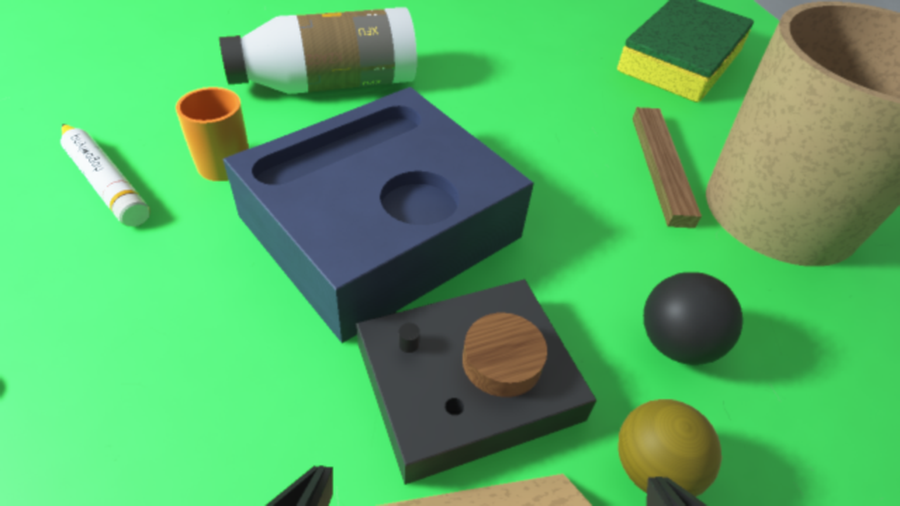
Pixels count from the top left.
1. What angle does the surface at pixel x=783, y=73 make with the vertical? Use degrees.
1 deg
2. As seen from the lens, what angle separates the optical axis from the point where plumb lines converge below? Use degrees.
42 deg
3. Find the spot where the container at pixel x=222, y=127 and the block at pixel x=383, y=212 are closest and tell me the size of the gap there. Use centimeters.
2.8 cm
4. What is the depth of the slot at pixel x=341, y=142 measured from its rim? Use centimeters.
0.9 cm
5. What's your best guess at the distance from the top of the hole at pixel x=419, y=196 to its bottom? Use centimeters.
0.9 cm
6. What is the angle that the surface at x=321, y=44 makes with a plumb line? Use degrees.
42 deg
